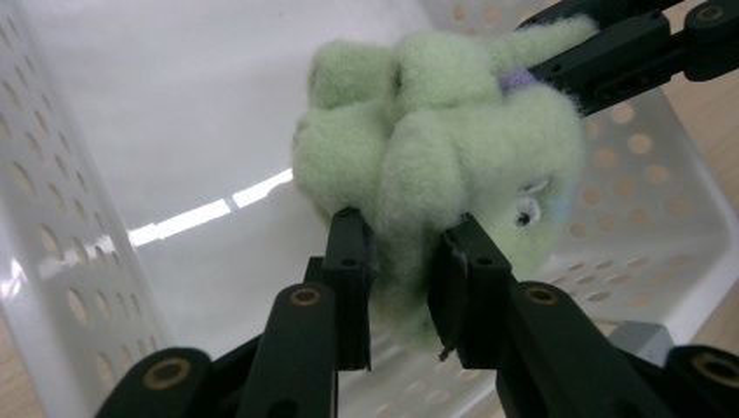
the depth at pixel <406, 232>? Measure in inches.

Looks like 3.4 in.

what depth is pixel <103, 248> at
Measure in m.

Around 0.120 m.

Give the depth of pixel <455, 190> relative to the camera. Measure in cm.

I'd say 8.2 cm.

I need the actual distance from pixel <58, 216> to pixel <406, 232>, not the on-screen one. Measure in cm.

Estimated: 9.0 cm.

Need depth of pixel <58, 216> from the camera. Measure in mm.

97 mm.

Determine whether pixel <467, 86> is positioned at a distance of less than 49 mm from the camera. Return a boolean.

false

